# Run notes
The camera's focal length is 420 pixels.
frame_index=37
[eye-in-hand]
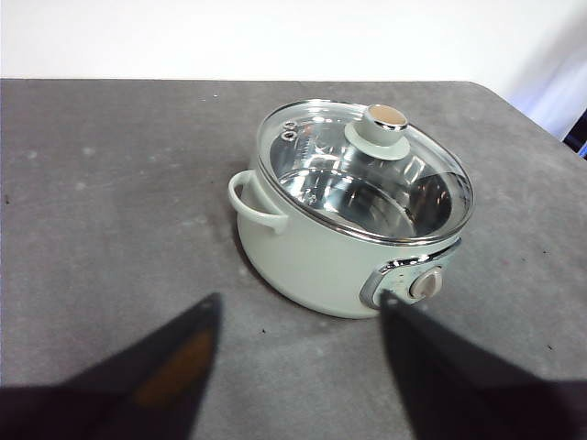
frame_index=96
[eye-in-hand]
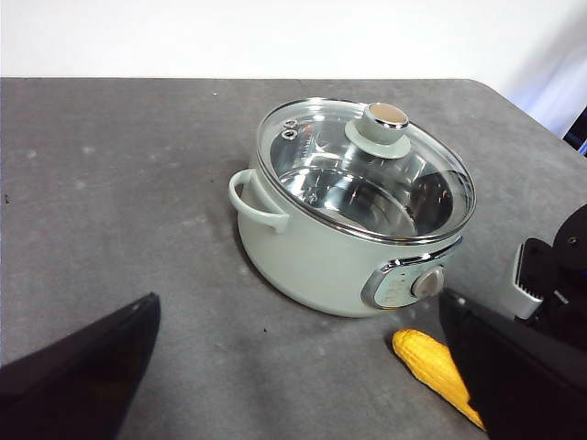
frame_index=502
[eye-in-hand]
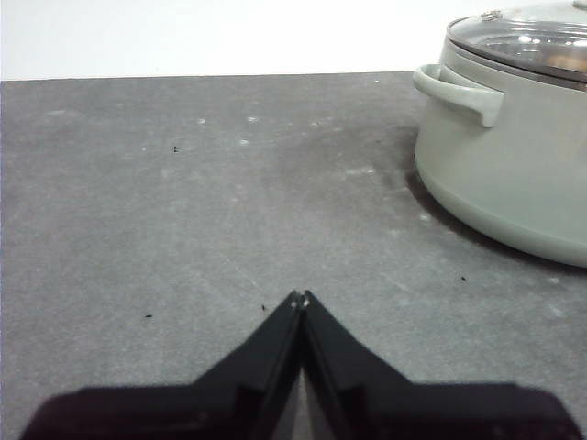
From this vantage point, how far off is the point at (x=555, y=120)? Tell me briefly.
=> Roughly 253 mm from the viewpoint.
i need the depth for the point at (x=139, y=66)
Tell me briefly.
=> Estimated at 673 mm.
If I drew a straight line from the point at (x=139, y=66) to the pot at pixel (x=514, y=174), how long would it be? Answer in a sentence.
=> It's about 601 mm.
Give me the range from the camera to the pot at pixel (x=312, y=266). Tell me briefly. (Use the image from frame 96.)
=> 393 mm.
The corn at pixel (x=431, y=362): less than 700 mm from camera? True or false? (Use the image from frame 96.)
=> True.
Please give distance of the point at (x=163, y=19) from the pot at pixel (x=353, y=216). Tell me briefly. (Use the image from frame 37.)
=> Around 450 mm.
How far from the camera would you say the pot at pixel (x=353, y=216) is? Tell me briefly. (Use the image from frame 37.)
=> Roughly 539 mm from the viewpoint.
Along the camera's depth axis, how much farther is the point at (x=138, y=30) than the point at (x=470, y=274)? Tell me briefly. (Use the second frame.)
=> Something like 112 mm.
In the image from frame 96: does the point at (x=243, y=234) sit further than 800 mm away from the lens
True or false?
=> False.
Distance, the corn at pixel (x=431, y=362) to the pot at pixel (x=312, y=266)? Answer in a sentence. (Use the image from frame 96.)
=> It comes to 147 mm.
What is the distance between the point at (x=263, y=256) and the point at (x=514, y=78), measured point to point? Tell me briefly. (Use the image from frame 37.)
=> 1083 mm or so.
